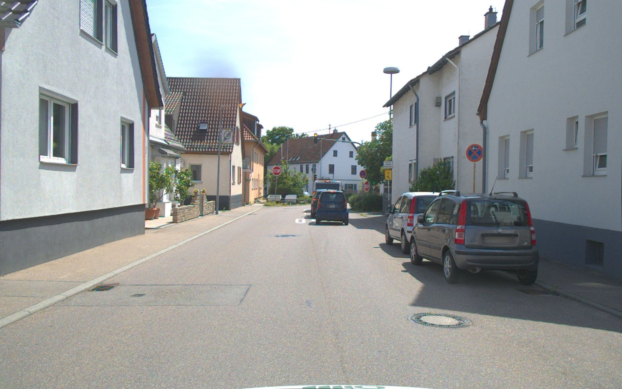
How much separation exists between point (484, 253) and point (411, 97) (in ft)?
66.7

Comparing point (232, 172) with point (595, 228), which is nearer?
point (595, 228)

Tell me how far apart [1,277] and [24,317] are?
2861 mm

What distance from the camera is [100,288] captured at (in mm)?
8353

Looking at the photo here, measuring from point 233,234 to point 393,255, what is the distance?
735 cm

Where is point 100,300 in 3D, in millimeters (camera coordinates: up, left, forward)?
(-1466, 3038, 7367)

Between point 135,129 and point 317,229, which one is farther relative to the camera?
point 317,229

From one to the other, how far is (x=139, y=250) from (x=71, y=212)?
216 centimetres

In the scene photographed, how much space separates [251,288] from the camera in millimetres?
8212

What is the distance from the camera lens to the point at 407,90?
27.6 m

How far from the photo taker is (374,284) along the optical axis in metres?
8.71

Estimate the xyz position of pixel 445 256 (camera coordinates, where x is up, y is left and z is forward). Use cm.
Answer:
(-112, -234, 940)

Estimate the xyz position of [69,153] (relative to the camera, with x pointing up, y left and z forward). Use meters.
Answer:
(0.79, 5.36, 11.39)

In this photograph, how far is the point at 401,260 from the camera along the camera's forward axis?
1169 cm

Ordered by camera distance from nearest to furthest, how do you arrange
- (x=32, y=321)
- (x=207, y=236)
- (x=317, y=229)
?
(x=32, y=321) < (x=207, y=236) < (x=317, y=229)

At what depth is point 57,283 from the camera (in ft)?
27.0

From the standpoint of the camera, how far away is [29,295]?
7371 mm

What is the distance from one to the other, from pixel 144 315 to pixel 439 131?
2147cm

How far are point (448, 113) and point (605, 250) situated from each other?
51.2 feet

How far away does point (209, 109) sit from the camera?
128ft

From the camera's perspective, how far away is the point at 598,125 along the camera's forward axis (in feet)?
34.4

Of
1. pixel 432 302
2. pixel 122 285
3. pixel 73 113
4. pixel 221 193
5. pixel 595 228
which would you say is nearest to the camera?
pixel 432 302
